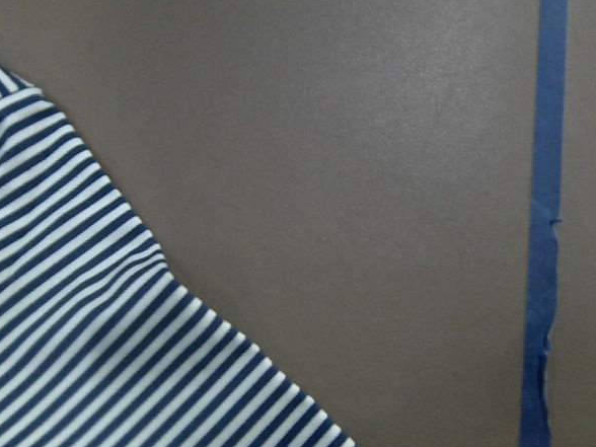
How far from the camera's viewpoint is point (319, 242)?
0.543 ft

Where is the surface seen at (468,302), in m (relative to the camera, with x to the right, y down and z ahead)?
(0.059, 0.027, 0.160)

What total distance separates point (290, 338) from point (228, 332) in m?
0.02

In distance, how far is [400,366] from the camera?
0.517ft

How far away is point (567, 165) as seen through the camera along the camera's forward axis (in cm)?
16.5

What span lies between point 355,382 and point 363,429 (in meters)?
0.01

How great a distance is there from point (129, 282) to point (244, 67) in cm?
8.9

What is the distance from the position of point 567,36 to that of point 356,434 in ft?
0.53

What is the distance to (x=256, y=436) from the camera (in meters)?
0.15

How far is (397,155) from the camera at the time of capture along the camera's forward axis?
0.17m

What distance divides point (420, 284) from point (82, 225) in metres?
0.12

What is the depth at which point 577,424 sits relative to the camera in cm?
15.2

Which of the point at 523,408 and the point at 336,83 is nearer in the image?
the point at 523,408

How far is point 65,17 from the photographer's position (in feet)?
0.60

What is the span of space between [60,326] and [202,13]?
12.6 centimetres

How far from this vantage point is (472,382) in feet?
0.51

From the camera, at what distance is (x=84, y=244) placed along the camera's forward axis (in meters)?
0.17

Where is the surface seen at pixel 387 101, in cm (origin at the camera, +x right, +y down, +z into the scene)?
(3.3, -4.5, 17.3)

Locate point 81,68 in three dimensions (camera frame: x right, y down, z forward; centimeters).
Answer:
(-8.3, -5.9, 18.1)
